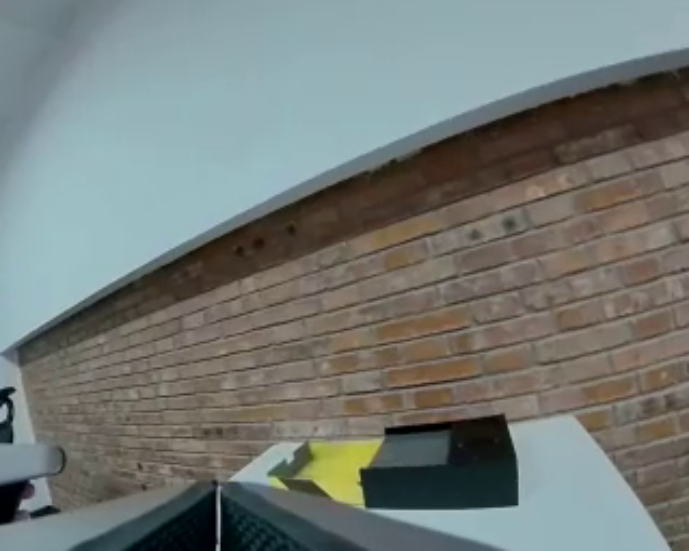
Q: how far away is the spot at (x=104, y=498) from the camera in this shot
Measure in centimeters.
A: ~117.6 centimeters.
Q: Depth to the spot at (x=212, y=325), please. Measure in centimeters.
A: ~101.4 centimeters.
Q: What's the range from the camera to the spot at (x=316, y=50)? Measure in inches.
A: ~31.2 inches.
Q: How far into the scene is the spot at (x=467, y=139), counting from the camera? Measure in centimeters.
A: ~81.9 centimeters.
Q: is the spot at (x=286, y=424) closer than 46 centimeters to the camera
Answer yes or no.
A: No.
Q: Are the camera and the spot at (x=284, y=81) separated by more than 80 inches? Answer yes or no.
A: No.
